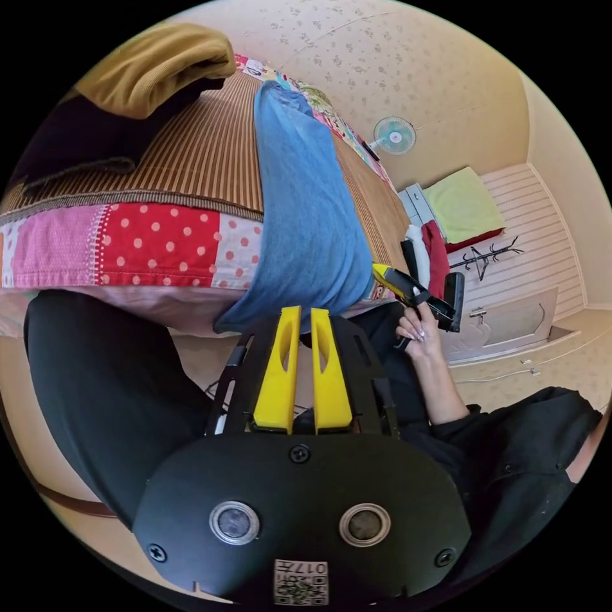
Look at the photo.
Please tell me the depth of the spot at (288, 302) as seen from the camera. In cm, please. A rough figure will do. Approximately 28 cm
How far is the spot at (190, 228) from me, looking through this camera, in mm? Approximately 153 mm
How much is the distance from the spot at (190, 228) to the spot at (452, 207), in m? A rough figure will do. Approximately 2.65 m
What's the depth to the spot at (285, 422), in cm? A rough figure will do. Approximately 6 cm
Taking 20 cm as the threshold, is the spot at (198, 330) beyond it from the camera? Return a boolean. True
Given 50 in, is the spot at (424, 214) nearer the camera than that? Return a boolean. False
